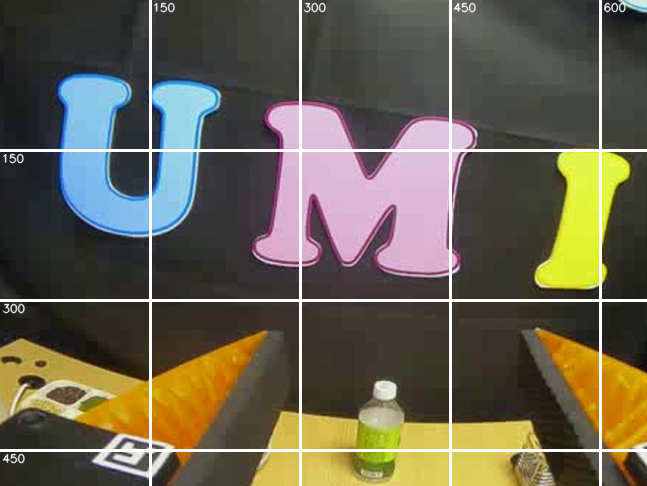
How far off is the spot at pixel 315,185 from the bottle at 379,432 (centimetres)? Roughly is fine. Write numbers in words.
Forty-six centimetres.
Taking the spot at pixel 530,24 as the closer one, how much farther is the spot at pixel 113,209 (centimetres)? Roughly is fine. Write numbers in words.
Twelve centimetres.
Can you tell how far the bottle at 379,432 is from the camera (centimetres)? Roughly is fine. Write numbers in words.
Fifty-nine centimetres.
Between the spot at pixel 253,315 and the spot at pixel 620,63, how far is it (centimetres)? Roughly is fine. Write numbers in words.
Eighty-eight centimetres.
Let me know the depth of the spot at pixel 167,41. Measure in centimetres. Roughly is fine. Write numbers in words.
Seventy-eight centimetres.
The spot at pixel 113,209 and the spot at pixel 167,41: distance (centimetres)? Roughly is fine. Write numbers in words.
Thirty-seven centimetres.
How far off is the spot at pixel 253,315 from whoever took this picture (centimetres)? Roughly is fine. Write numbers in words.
Eighty-six centimetres.
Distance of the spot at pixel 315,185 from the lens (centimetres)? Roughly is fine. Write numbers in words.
Eighty centimetres.
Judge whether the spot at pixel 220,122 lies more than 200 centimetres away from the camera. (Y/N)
N.
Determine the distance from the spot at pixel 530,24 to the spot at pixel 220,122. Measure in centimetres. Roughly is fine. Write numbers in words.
Sixty centimetres.
